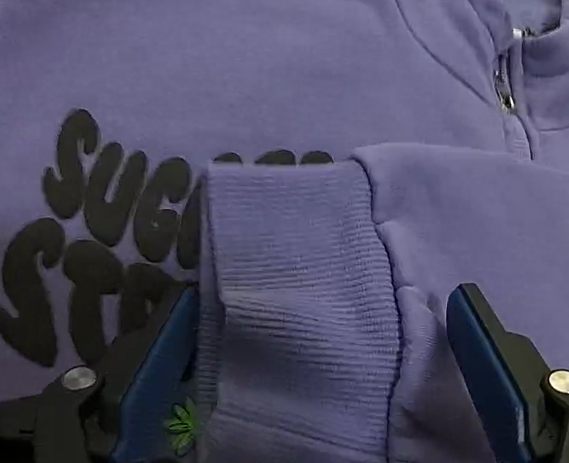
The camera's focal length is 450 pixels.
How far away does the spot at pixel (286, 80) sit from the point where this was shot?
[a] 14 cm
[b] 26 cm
a
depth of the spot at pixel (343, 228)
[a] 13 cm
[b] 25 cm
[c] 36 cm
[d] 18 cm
a
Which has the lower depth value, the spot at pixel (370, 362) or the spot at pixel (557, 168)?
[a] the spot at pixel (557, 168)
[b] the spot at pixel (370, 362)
b
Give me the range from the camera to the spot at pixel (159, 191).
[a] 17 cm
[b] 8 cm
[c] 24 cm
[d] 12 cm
d
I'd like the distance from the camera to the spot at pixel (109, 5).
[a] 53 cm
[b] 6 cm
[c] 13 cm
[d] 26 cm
c
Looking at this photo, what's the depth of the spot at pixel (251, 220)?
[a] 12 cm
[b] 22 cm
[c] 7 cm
a
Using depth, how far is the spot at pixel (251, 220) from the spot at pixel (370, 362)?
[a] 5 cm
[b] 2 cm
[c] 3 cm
a
